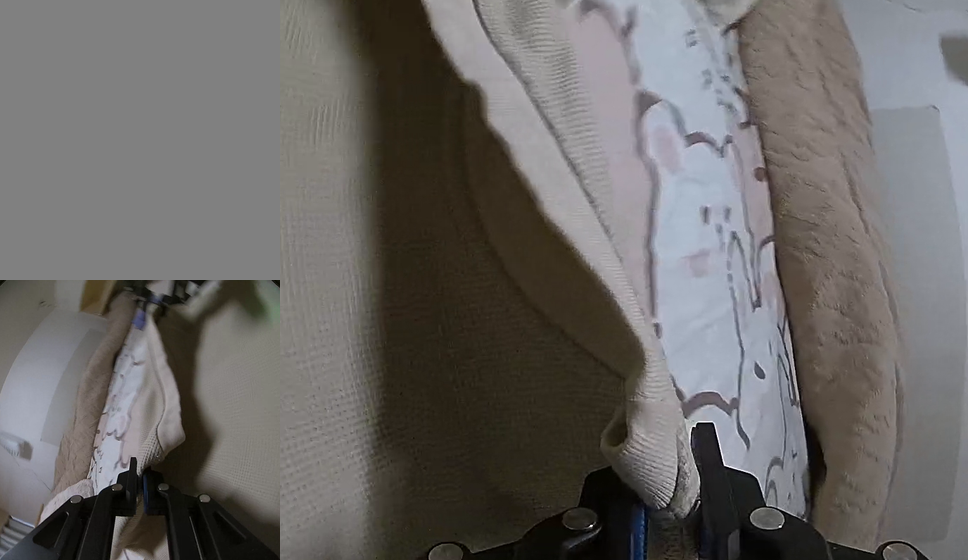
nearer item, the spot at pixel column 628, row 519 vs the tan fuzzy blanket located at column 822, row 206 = The spot at pixel column 628, row 519
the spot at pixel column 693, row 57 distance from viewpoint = 48 centimeters
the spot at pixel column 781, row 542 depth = 6 centimeters
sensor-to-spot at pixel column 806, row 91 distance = 65 centimeters
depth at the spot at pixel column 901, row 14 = 76 centimeters
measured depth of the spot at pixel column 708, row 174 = 45 centimeters
